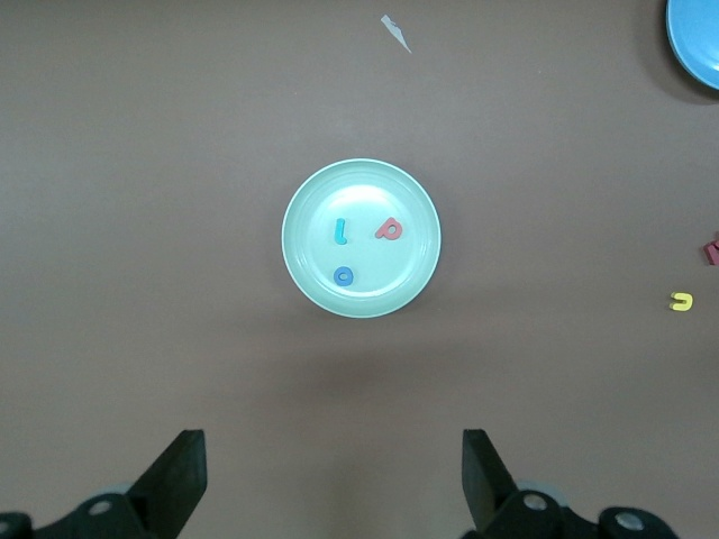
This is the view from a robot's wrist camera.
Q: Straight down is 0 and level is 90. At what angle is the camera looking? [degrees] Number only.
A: 8
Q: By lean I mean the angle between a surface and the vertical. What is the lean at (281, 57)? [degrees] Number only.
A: 90
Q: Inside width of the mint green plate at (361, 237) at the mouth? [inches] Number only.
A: 7.3
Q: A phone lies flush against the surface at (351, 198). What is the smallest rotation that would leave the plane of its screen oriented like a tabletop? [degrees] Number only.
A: 2
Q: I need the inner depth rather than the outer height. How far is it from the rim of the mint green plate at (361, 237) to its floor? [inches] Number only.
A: 0.7
